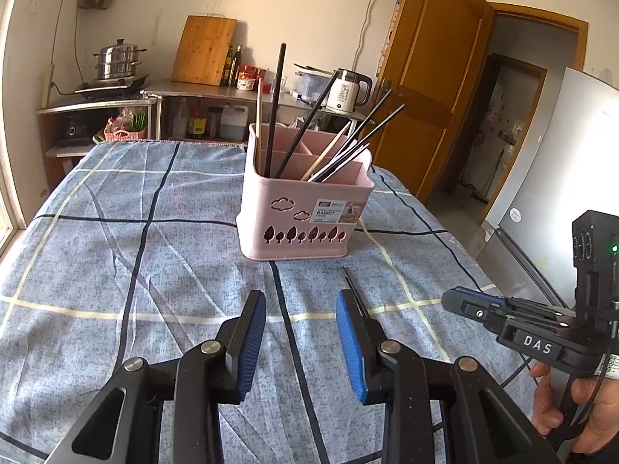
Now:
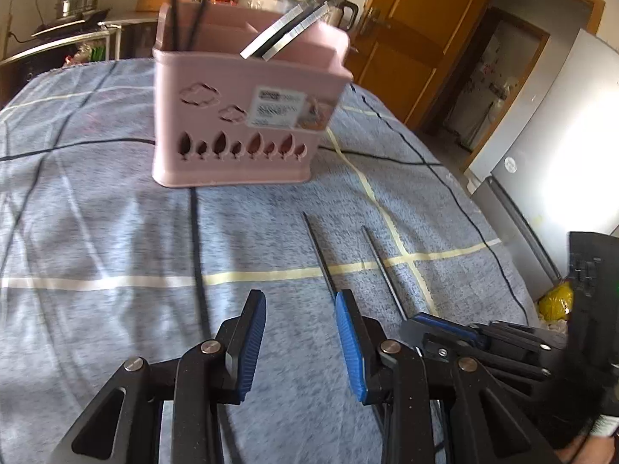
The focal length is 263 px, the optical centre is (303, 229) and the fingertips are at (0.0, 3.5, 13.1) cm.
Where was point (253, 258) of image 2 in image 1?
[317, 305]
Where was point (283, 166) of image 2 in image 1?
[330, 246]
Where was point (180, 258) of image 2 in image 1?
[273, 306]
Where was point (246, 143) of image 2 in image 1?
[308, 233]
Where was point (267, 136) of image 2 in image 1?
[322, 228]
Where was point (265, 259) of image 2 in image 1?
[324, 306]
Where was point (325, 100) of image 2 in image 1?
[358, 204]
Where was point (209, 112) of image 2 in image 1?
[288, 214]
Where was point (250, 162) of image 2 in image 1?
[309, 244]
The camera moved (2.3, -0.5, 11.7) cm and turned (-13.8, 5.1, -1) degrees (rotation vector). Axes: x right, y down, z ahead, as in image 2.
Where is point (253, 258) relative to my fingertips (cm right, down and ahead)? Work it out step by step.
In image 1: (317, 305)
Lens distortion: small
With the camera's turn undone = (317, 305) rotated by (13.8, -5.1, 1) degrees = (293, 240)
Parallax in x = 293 − 253 = 40 px
Pixels from centre = 293 − 303 = -10 px
Depth = (focal length × move right − pixels from centre × move ahead) ÷ parallax = (263 × 2.3 − (-10) × 11.7) ÷ 40 = (604.9 − (-117)) ÷ 40 = 721.9 ÷ 40 = 18.0 cm
Right of the camera = (x − centre x) × depth ÷ focal length = (253 − 303) × 18.0 ÷ 263 = -3.4 cm
Down from the camera = (y − centre y) × depth ÷ focal length = (258 − 229) × 18.0 ÷ 263 = 2.0 cm
Offset = (right, down, depth) − fingertips = (-3.4, 2.0, 18.0) − (0.0, 3.5, 13.1) = (-3.4, -1.5, 4.9) cm
Between the fingers? no
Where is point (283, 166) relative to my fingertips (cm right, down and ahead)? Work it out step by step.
In image 1: (330, 246)
Lens distortion: small
With the camera's turn undone = (330, 246) rotated by (13.8, -5.1, 1) degrees = (307, 182)
Parallax in x = 307 − 283 = 24 px
Pixels from centre = 307 − 303 = 4 px
Depth = (focal length × move right − pixels from centre × move ahead) ÷ parallax = (263 × 2.3 − 4 × 11.7) ÷ 24 = (604.9 − 46.8) ÷ 24 = 558.1 ÷ 24 = 23.3 cm
Right of the camera = (x − centre x) × depth ÷ focal length = (283 − 303) × 23.3 ÷ 263 = -1.8 cm
Down from the camera = (y − centre y) × depth ÷ focal length = (166 − 229) × 23.3 ÷ 263 = -5.6 cm
Offset = (right, down, depth) − fingertips = (-1.8, -5.6, 23.3) − (0.0, 3.5, 13.1) = (-1.8, -9.1, 10.2) cm
Between the fingers? no
